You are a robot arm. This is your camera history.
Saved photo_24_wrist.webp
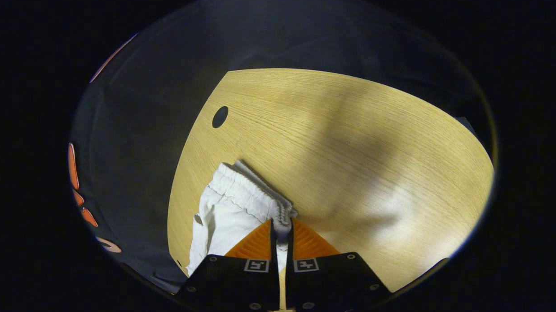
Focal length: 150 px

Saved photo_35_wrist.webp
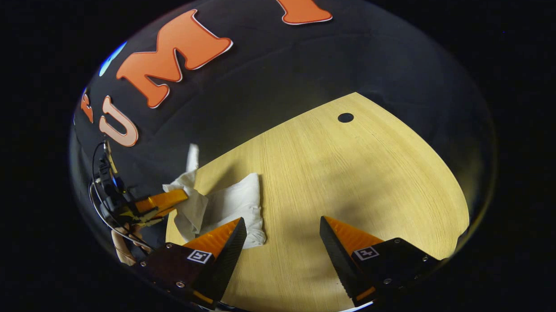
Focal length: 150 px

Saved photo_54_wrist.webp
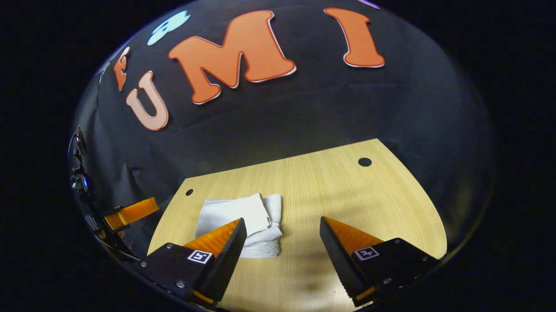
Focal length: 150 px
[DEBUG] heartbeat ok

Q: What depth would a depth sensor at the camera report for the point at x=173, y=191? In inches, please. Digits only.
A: 33.2
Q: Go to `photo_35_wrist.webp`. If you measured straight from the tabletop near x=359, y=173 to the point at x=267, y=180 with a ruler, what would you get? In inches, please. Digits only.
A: 10.3
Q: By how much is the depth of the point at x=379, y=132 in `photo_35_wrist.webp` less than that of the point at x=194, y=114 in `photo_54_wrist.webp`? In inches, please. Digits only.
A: 5.5
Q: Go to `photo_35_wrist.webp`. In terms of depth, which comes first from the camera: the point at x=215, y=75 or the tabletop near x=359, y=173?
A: tabletop near x=359, y=173
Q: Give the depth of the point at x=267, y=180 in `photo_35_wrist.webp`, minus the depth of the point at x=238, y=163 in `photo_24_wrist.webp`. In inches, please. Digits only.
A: 8.5
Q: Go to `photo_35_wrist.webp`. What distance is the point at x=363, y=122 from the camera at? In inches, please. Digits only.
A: 15.3
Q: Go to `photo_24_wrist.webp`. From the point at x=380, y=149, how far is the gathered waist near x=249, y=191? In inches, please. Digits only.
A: 6.6
